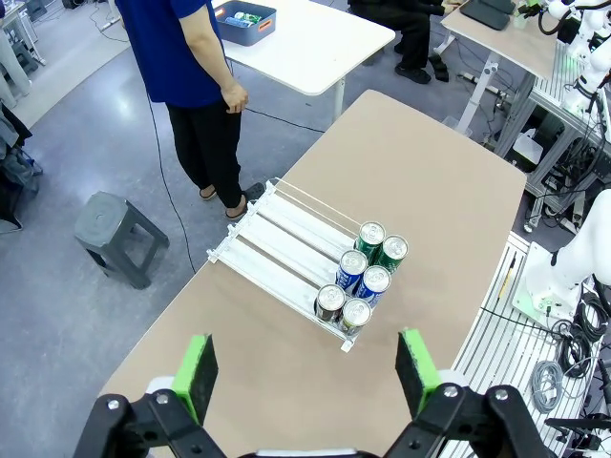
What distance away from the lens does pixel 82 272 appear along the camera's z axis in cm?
170.8

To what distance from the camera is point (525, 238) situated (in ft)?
6.003

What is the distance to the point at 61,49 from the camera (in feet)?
8.854

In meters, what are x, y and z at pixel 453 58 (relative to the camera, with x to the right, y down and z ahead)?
(1.248, -1.628, 2.549)

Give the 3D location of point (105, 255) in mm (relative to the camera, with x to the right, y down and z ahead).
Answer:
(-938, 53, 1370)

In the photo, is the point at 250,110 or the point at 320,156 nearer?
the point at 320,156

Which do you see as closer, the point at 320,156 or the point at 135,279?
the point at 320,156

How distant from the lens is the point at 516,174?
91.8 cm

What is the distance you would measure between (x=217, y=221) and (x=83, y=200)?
0.989 m

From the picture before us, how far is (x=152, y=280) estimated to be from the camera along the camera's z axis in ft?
5.603

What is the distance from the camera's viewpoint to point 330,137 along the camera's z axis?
94.2 cm

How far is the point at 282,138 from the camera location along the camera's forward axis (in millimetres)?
2031

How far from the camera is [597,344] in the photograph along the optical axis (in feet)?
2.662

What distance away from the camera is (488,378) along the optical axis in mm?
796

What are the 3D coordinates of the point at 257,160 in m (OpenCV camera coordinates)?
(-0.320, -0.485, 1.955)

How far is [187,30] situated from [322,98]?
1527 mm

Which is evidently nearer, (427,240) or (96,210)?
(427,240)

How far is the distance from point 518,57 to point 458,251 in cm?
99.4

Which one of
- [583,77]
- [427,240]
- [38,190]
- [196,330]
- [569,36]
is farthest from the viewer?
[38,190]

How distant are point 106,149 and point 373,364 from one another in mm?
2311

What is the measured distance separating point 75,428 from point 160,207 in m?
1.369

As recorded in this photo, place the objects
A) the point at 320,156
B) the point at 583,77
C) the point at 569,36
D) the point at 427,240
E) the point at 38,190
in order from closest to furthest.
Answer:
1. the point at 427,240
2. the point at 320,156
3. the point at 583,77
4. the point at 569,36
5. the point at 38,190

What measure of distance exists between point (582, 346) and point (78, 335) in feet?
7.468
